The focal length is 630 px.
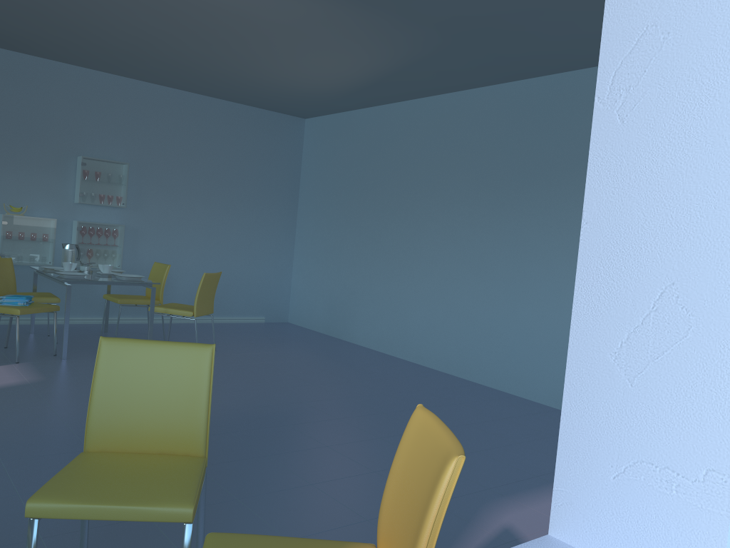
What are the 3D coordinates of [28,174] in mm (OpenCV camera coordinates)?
(-3148, -929, 5908)

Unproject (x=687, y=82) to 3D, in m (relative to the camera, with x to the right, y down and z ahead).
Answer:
(0.34, -0.20, 0.67)

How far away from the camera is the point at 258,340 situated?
20.7ft

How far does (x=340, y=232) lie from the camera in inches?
274

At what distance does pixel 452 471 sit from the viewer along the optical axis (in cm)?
110

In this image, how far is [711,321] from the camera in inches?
25.4

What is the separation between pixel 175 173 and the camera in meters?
6.77

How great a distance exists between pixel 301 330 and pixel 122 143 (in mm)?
2761

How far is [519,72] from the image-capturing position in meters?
4.97

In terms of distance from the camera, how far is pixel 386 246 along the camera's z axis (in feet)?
20.5

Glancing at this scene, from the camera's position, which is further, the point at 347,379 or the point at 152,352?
the point at 347,379

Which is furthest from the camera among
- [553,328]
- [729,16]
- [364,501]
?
[553,328]

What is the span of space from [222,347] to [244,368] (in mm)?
865

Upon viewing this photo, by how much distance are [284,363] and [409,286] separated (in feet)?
4.68

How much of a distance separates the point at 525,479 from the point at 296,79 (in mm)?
4191

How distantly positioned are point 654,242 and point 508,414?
3.73 m

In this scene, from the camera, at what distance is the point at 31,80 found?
19.2ft

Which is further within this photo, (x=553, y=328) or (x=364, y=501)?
(x=553, y=328)

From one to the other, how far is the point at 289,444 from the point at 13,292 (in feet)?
9.45

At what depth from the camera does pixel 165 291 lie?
6826mm

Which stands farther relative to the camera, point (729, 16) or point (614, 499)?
point (614, 499)

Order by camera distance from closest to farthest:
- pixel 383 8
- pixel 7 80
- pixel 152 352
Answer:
pixel 152 352
pixel 383 8
pixel 7 80

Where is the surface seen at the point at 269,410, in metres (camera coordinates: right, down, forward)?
(-0.57, 0.82, 3.81)
